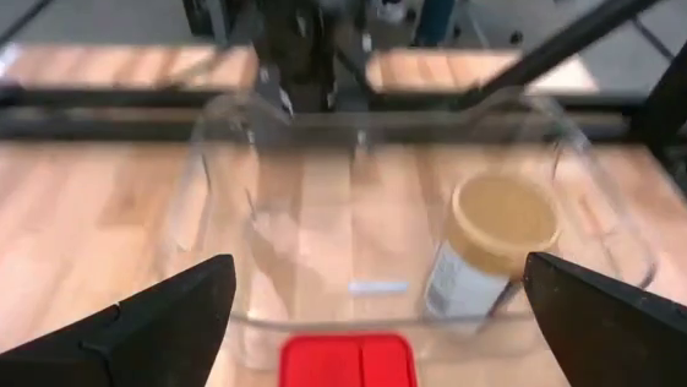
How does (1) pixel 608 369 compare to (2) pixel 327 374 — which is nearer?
(1) pixel 608 369

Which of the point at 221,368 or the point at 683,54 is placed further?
the point at 683,54

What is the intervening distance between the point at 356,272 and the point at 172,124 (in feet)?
0.826

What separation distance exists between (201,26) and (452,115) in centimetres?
208.8

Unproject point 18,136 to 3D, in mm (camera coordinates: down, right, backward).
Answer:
(-58, -332, -409)

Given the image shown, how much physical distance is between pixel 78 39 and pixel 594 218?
102.20 inches

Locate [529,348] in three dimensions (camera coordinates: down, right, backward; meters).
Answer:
(0.108, 0.129, -0.270)

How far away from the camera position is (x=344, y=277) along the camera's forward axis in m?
0.309

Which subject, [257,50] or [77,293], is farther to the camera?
[257,50]

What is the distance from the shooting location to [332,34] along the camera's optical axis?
331mm

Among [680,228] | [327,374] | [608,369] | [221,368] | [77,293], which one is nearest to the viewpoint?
[608,369]

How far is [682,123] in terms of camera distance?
37.2 centimetres

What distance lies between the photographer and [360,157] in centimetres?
40.2

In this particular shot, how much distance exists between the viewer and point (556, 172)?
0.390 m

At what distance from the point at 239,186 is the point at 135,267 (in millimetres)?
111

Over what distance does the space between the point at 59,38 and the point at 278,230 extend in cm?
250.8

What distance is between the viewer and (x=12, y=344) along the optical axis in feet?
0.891

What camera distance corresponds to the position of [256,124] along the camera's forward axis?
15.62 inches

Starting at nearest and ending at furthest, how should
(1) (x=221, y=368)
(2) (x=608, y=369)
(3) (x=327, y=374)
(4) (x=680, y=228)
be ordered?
(2) (x=608, y=369), (3) (x=327, y=374), (1) (x=221, y=368), (4) (x=680, y=228)

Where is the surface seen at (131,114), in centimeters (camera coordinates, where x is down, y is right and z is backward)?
(-8.5, -22.9, -43.2)

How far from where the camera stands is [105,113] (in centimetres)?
43.0

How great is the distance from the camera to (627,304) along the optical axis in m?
0.072
